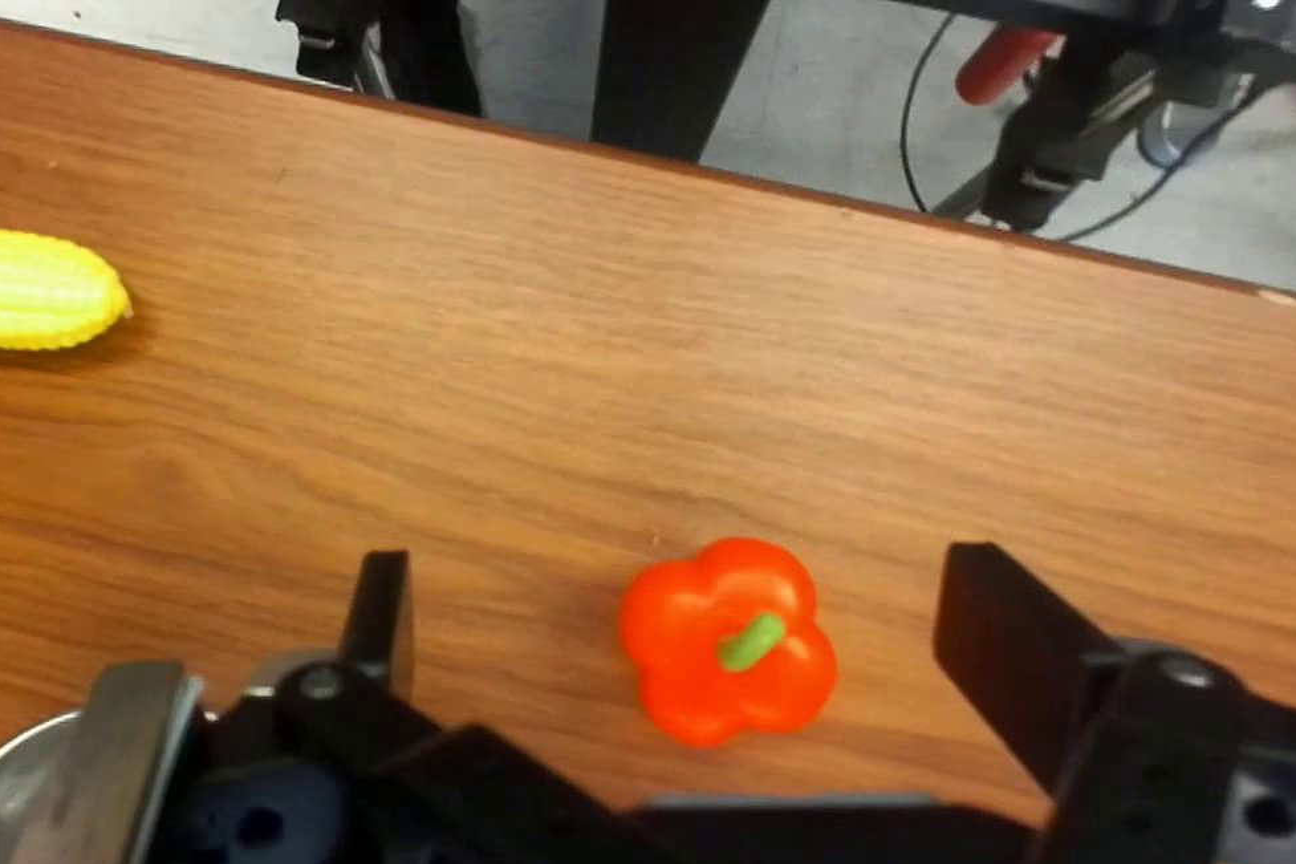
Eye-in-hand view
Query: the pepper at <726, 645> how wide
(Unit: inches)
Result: around 1.9 in
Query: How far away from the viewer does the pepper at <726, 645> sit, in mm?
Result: around 249 mm
